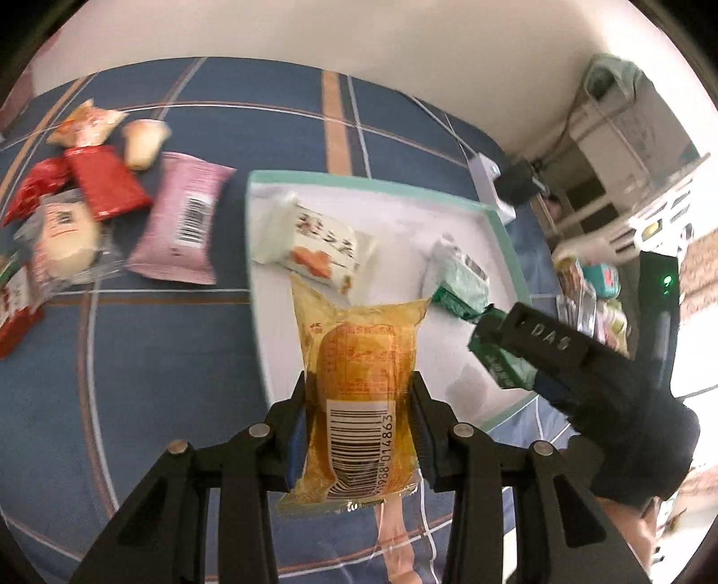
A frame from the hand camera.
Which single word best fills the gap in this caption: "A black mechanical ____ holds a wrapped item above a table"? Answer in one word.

Gripper

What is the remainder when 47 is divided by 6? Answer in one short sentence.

The remainder is 5.

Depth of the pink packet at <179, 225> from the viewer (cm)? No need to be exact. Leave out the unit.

14

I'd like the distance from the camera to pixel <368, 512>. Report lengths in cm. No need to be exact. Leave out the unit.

17

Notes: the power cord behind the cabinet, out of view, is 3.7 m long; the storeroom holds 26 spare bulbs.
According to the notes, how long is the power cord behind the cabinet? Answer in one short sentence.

The power cord behind the cabinet is 3.7 m long.

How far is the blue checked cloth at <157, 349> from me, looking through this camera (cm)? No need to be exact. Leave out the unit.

15

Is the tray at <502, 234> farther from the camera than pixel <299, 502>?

Yes

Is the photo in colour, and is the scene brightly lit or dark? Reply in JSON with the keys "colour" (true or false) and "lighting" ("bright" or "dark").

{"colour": true, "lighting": "bright"}

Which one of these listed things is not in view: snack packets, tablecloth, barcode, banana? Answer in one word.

Banana

